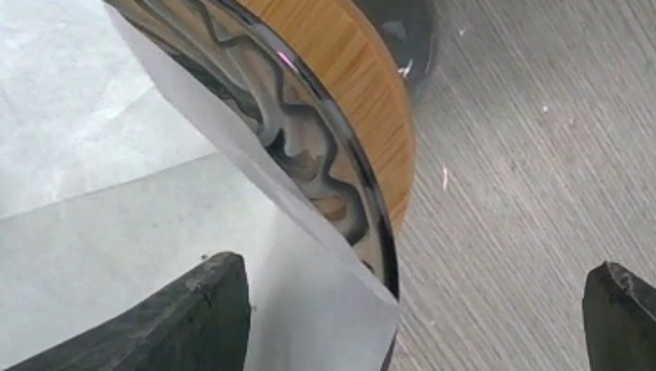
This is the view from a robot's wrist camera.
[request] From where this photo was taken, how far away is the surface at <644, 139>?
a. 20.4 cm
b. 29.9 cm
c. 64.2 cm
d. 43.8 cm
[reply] b
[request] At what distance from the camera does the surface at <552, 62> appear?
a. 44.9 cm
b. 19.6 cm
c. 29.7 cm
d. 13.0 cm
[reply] c
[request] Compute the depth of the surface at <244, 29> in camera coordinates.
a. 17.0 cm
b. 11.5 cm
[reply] b
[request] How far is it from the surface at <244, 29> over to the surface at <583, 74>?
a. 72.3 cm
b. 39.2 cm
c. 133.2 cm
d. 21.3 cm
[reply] d
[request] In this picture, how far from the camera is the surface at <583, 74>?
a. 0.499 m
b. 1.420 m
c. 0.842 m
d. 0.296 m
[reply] d
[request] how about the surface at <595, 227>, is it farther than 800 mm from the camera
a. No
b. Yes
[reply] a
